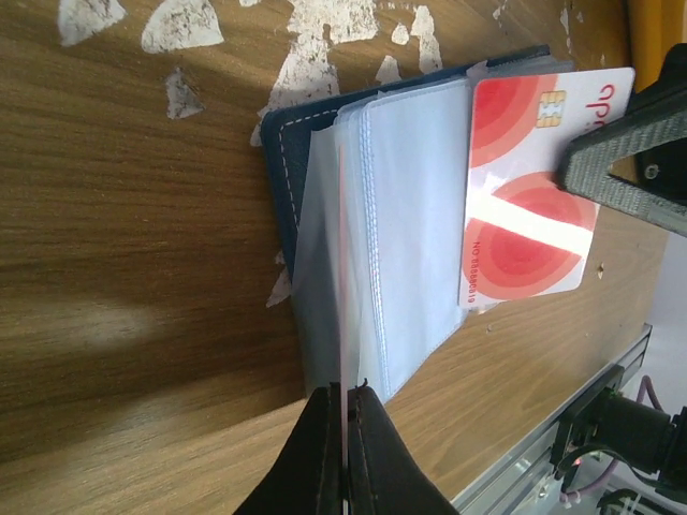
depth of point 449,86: 5.0 in
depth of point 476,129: 5.4 in
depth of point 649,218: 5.9 in
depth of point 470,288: 6.6 in
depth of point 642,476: 16.0 in
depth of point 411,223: 5.1 in
